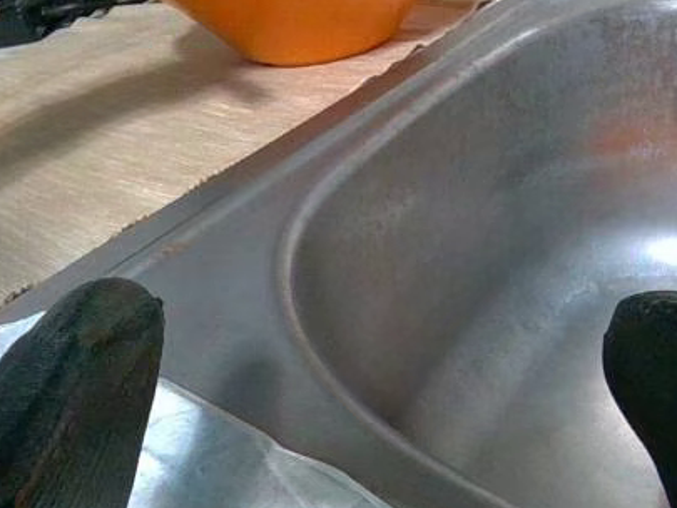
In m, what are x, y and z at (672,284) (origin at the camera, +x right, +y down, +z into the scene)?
(0.209, 0.019, 0.414)

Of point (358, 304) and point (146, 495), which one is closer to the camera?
point (146, 495)

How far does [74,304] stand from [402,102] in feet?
0.756

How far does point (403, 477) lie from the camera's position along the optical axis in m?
0.131

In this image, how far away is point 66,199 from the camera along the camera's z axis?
0.833 ft

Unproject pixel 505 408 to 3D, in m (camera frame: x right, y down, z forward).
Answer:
(0.090, 0.083, 0.356)

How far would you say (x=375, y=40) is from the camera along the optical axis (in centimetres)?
35.2

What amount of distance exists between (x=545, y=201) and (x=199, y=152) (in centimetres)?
22.2

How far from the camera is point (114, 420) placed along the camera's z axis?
0.261ft

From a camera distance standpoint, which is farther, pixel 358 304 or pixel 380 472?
pixel 358 304

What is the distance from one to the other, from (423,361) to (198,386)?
0.635 feet

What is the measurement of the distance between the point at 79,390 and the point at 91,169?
223 mm

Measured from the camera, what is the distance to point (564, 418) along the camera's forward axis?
36.0 centimetres

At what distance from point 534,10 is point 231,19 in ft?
0.580

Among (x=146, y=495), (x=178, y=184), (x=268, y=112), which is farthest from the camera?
(x=268, y=112)

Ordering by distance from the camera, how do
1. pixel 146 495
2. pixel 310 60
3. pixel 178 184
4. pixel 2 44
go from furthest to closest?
pixel 2 44 > pixel 310 60 > pixel 178 184 > pixel 146 495

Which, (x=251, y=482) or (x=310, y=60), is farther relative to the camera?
(x=310, y=60)

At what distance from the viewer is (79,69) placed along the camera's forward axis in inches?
16.47

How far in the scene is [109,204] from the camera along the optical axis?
0.245 metres

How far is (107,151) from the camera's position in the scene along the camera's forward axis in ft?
0.953

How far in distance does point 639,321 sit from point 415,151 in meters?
0.209

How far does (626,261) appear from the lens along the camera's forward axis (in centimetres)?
42.5

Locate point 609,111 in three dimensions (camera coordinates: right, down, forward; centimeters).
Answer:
(15.9, -8.4, 38.8)
